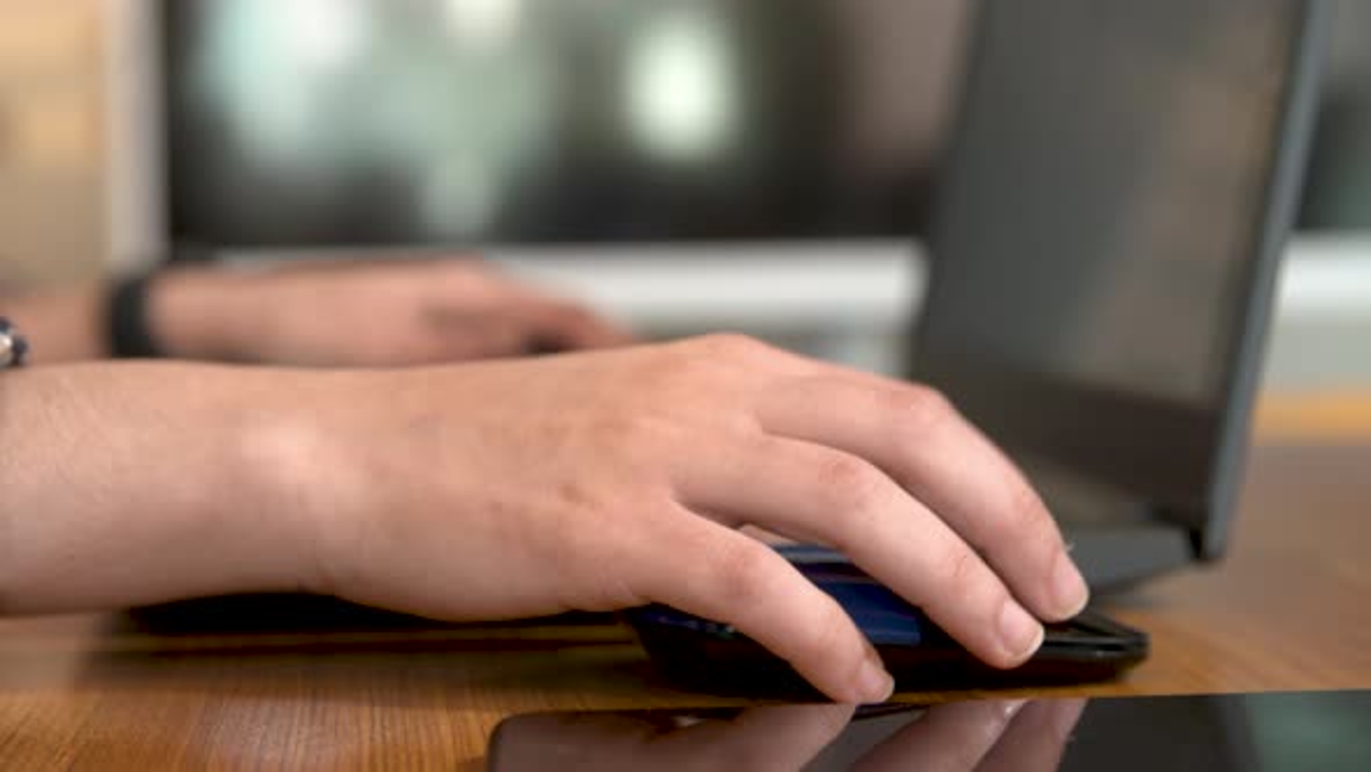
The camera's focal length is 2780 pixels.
Would a 0.0098 m slot accommodate the black wristband at (131, 319) widthwise? -> nope
